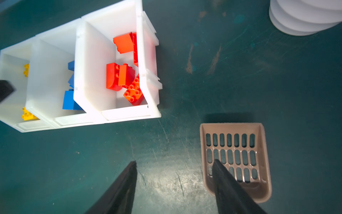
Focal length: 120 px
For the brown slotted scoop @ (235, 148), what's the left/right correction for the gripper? 10.4 centimetres to the right, more or less.
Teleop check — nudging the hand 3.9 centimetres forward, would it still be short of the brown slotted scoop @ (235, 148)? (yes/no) Yes.
